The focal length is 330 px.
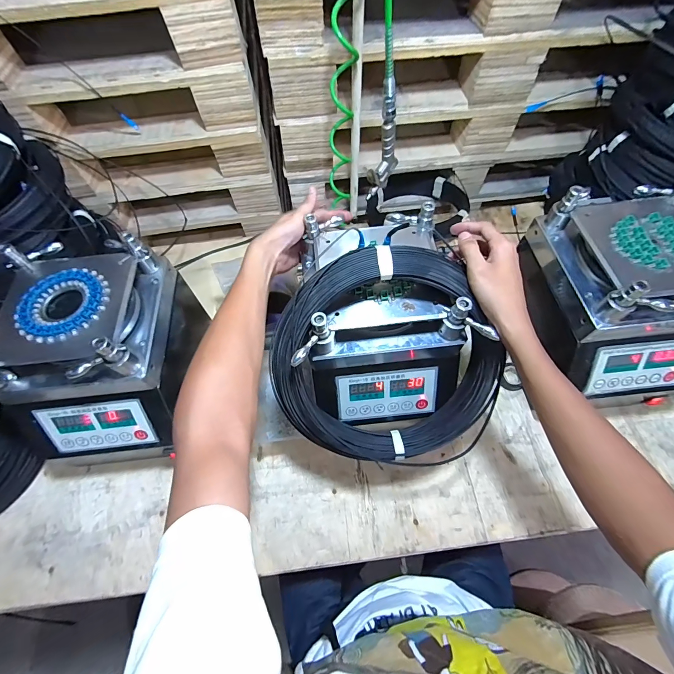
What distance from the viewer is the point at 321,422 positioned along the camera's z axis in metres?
0.465

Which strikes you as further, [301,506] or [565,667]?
[301,506]

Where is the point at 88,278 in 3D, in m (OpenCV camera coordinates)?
(-0.354, -0.083, 0.466)

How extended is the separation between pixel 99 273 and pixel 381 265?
0.410 m

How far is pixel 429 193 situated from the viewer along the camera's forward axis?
94.2 cm

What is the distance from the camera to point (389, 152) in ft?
1.924

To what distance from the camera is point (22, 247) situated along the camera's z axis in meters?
0.617

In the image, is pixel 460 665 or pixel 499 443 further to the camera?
pixel 499 443

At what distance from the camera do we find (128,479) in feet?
1.992

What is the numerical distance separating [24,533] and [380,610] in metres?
0.608

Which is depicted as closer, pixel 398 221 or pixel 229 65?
pixel 398 221

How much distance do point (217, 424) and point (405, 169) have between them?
32.95 inches

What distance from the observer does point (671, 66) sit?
0.560m

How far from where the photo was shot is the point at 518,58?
27.14 inches

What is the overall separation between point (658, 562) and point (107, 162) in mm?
1170

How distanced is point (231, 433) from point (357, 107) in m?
0.676

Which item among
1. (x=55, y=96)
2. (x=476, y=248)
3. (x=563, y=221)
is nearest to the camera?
(x=476, y=248)

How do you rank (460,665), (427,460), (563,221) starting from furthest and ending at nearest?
1. (427,460)
2. (563,221)
3. (460,665)

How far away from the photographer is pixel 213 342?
347mm

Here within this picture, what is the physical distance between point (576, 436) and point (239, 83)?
0.843 metres

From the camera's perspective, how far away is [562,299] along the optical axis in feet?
1.672

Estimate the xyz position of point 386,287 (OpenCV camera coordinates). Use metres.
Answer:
(0.068, -0.068, 0.444)

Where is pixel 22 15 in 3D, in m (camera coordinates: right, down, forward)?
(-0.524, -0.535, 0.543)
